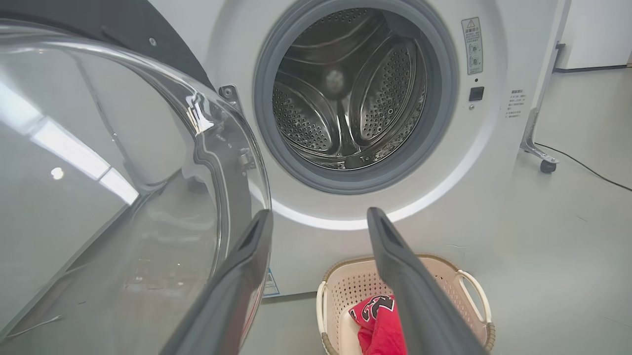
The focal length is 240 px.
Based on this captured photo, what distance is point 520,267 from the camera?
68.2 centimetres

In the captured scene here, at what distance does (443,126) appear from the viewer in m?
0.406

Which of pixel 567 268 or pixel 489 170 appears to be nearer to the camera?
pixel 489 170

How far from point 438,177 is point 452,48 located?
209mm

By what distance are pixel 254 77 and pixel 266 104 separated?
1.65 inches

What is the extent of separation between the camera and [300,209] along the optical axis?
1.529 feet

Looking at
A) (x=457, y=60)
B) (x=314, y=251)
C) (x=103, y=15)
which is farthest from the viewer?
(x=314, y=251)

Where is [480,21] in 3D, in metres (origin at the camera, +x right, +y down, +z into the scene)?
(0.222, -0.228, 0.316)

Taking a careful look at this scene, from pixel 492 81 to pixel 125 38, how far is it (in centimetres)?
45.0

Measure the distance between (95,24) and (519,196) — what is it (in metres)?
1.304

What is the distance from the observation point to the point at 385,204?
0.473m

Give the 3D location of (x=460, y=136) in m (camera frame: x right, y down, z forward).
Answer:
(0.242, -0.089, 0.404)

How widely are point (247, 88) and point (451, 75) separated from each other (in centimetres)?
31.0

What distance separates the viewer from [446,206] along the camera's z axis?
1.509ft

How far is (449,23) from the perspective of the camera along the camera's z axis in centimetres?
32.7

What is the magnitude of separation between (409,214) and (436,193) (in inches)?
2.51

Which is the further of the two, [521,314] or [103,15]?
[521,314]

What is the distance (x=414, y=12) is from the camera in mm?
325

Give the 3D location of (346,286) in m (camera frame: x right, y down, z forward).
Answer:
(0.068, 0.219, 0.547)

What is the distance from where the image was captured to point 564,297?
0.604 m

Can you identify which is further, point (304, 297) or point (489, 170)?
point (304, 297)

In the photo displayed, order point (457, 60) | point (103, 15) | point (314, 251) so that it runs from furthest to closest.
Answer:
point (314, 251) → point (457, 60) → point (103, 15)

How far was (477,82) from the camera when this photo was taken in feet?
1.173
